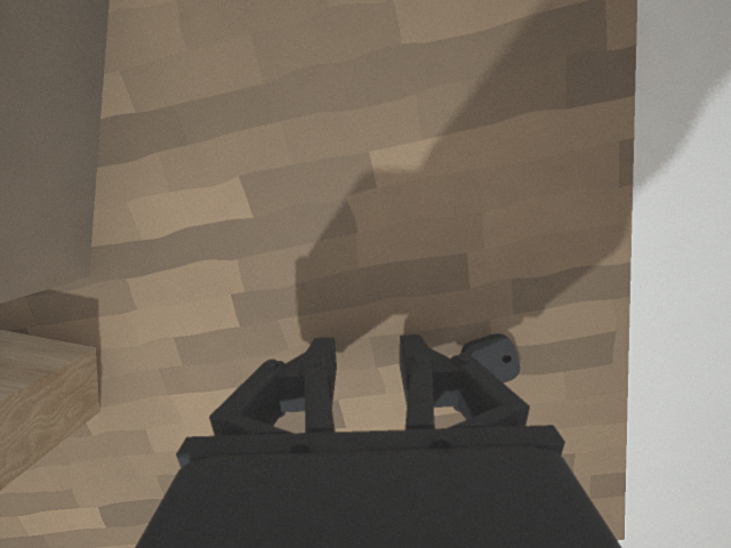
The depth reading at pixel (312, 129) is 112 millimeters.
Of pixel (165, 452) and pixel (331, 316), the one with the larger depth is pixel (165, 452).
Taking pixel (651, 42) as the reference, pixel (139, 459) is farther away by 55 millimeters.
